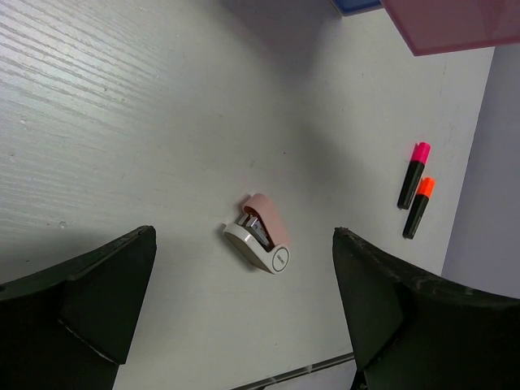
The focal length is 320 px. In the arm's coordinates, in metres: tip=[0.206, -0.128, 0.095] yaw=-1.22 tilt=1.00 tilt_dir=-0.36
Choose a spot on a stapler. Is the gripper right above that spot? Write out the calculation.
Stapler: at (263, 237)
Where the gripper would land: (153, 206)
Error right in the picture ~ 0.082 m
Error up in the picture ~ -0.036 m
Picture right, in the arm's axes = (cos(yaw), sin(yaw)) = (cos(-1.22), sin(-1.22)) = (0.344, -0.939)
Picture up, in the arm's axes = (-sin(yaw), cos(yaw)) = (0.939, 0.344)
Move = error right * picture right + error up * picture up = 0.082 * (0.344, -0.939) + (-0.036) * (0.939, 0.344) = (-0.006, -0.089) m
Goal = tip + move = (0.206, -0.128) + (-0.006, -0.089) = (0.200, -0.217) m
Distance to move = sqrt((-0.006)**2 + (-0.089)**2) = 0.089 m
Lined up (within 0.02 m)? 0.089 >= 0.02, so no
